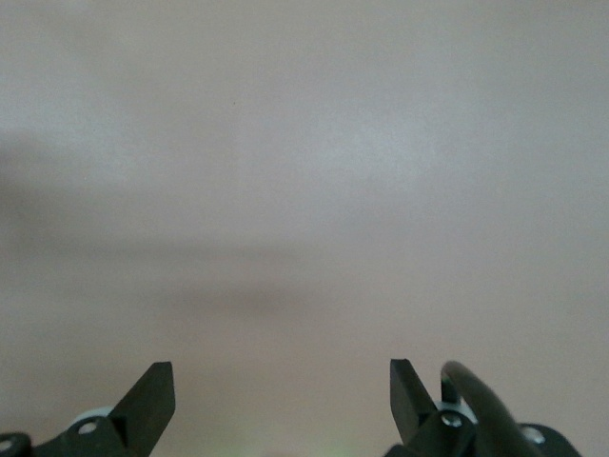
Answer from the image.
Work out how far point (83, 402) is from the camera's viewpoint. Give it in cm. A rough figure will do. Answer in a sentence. From the lens, point (83, 402) is about 68 cm away.
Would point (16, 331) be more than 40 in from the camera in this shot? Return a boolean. false
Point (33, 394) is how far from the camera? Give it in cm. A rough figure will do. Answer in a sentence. Measured from the camera, point (33, 394) is 69 cm away.
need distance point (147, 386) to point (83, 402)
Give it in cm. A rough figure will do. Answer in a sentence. Going straight from point (147, 386) to point (83, 402) covers 71 cm.
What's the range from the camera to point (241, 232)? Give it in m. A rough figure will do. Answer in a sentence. The camera is separated from point (241, 232) by 0.64 m.
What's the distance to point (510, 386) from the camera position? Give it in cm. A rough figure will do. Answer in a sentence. The estimated depth of point (510, 386) from the camera is 67 cm.
